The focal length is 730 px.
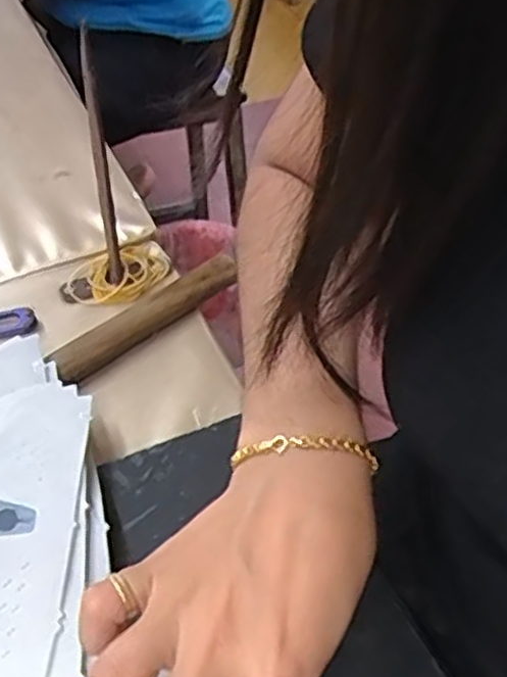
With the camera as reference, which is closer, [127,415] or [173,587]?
[173,587]

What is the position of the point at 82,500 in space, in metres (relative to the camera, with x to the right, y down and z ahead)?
(-0.082, 0.077, 0.342)

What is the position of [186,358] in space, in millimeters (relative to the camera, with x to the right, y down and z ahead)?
(-44, 14, 473)

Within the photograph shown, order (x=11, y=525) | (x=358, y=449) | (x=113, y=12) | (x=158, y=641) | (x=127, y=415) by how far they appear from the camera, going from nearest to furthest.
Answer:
1. (x=158, y=641)
2. (x=358, y=449)
3. (x=11, y=525)
4. (x=127, y=415)
5. (x=113, y=12)

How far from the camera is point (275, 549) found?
0.265 meters

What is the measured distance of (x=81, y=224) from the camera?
1.806ft

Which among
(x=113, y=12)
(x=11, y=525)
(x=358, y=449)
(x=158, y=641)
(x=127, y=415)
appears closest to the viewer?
(x=158, y=641)

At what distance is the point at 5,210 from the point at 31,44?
1.033 ft

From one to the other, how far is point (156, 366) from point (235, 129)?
84.9 centimetres

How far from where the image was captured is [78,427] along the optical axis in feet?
1.257

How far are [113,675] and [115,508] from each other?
5.17 inches

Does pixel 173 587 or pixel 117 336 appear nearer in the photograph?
pixel 173 587

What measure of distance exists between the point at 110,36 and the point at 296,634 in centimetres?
95.8

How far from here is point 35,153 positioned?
626 mm

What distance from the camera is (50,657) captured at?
0.301 meters

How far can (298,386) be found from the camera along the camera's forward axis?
1.010 ft

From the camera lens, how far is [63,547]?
32.4 centimetres

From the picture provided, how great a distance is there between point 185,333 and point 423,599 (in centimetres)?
21.8

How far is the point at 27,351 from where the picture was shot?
1.411ft

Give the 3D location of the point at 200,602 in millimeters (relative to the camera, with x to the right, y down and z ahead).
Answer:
(-19, 94, 260)

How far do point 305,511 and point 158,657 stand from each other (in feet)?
0.240

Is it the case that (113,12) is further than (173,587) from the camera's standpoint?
Yes

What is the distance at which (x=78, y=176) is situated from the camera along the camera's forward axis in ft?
1.983
